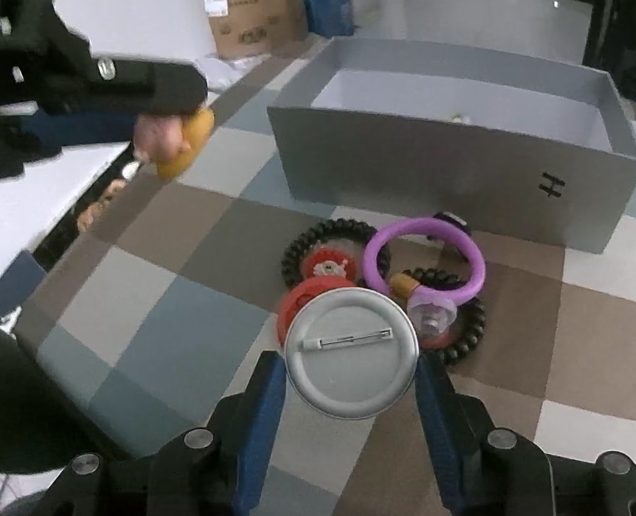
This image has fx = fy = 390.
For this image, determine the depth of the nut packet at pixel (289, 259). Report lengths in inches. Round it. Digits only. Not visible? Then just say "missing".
missing
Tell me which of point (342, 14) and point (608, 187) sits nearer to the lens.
point (608, 187)
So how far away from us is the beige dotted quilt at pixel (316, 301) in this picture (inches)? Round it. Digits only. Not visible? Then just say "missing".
missing
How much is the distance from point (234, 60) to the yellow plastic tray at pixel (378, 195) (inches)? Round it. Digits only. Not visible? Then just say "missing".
missing
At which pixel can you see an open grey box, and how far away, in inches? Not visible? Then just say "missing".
(460, 182), 7 in
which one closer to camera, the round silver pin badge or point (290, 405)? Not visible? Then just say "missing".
round silver pin badge
